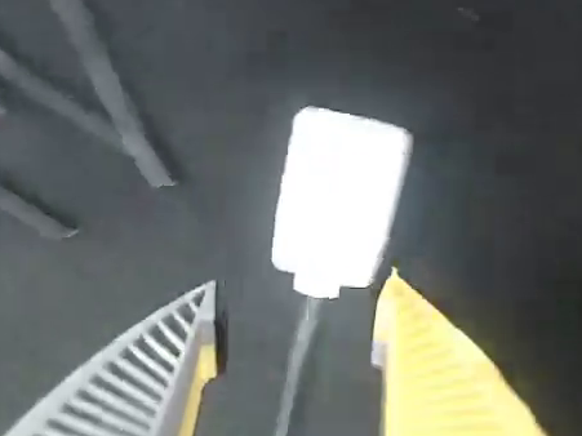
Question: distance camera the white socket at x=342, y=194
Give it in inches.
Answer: The depth is 6.2 in.

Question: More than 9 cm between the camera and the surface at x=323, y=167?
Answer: yes

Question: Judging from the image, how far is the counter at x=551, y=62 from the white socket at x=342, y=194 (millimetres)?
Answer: About 79 mm apart.

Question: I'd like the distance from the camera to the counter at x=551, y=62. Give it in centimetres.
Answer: It's about 18.1 cm away.

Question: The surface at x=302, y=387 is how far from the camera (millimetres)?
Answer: Roughly 204 mm.

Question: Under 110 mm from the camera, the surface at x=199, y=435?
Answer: no

